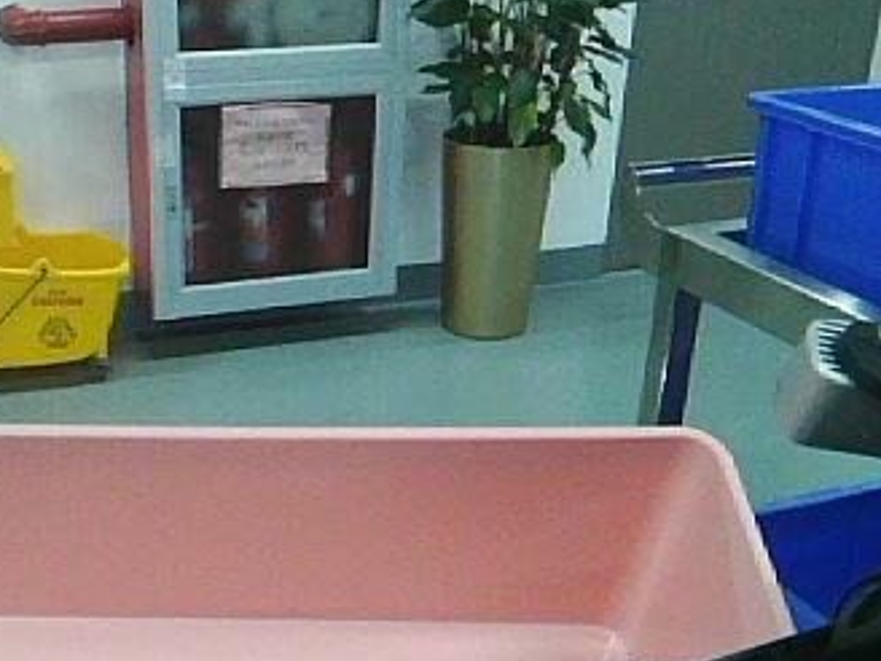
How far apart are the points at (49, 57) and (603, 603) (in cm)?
309.9
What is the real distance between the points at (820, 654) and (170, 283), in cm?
308.7
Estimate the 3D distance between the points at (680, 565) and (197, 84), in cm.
290.6
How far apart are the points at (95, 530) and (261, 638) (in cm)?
7.7
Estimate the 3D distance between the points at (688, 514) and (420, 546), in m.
0.090
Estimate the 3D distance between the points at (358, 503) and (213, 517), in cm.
4.9
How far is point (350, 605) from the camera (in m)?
0.483
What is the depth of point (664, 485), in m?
0.436
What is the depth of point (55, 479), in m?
0.429
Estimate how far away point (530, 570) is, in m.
0.469
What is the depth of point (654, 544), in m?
0.454
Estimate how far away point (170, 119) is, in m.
3.196
